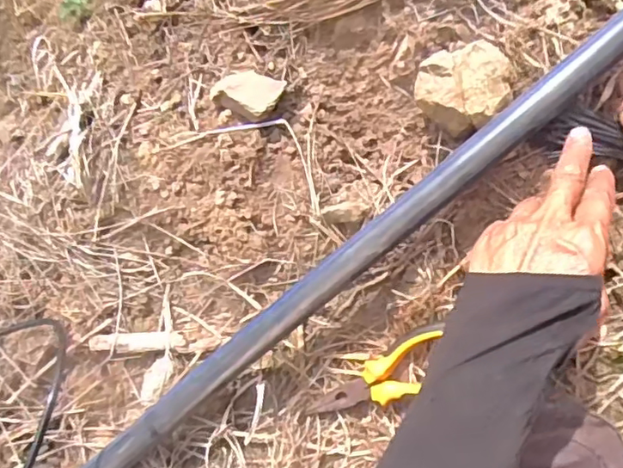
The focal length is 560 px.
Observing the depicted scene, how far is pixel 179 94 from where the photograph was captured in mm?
569

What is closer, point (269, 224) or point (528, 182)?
point (528, 182)

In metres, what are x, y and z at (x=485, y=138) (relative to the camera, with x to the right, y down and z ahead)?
(0.123, -0.068, 0.396)

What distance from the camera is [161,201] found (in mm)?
511

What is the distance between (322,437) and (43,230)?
327 millimetres

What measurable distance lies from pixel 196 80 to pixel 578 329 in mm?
413

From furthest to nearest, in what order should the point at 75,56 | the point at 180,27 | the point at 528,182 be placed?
1. the point at 75,56
2. the point at 180,27
3. the point at 528,182

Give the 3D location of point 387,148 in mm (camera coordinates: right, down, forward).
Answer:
(66, -75, 494)

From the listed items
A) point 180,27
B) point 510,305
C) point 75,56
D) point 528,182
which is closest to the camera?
point 510,305

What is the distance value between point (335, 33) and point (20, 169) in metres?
0.38

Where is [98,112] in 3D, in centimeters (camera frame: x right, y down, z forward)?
(-23.3, -13.3, 61.5)

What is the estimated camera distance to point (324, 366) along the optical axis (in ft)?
1.60

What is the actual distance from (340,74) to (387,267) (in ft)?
0.59

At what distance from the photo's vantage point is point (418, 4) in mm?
482

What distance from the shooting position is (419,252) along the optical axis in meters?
0.46

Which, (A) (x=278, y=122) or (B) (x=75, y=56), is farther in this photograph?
(B) (x=75, y=56)

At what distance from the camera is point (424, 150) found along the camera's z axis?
0.47 meters

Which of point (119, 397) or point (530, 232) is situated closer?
point (530, 232)

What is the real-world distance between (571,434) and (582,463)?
21 millimetres

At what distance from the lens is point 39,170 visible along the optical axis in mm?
571

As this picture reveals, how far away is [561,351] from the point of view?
0.30 metres

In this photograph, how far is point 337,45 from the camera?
0.51 metres

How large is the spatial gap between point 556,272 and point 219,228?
0.918ft
